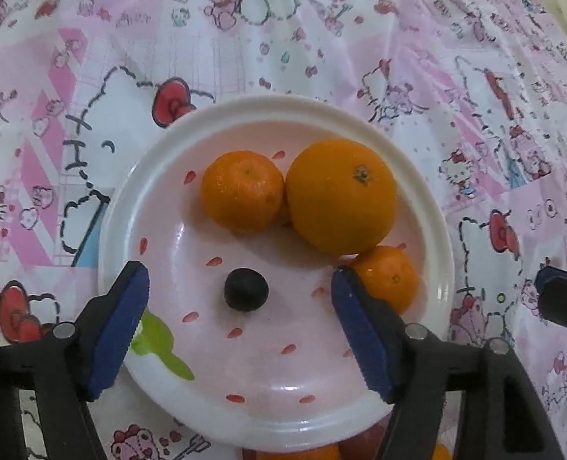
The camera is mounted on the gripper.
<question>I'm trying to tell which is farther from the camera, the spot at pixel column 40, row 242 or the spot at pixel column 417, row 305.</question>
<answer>The spot at pixel column 417, row 305 is deeper.</answer>
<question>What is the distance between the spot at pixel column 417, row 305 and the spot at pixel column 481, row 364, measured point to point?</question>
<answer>They're about 11.4 cm apart.</answer>
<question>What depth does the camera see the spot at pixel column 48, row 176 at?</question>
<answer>Depth: 13.6 cm.</answer>
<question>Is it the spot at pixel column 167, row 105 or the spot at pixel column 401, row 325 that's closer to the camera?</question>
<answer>The spot at pixel column 401, row 325 is closer to the camera.</answer>
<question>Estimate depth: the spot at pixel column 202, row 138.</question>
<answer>Approximately 16.7 cm.</answer>
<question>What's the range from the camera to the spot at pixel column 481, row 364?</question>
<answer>Somewhere near 6.8 cm.</answer>
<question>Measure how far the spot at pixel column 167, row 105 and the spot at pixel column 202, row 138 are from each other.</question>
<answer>4.1 cm</answer>
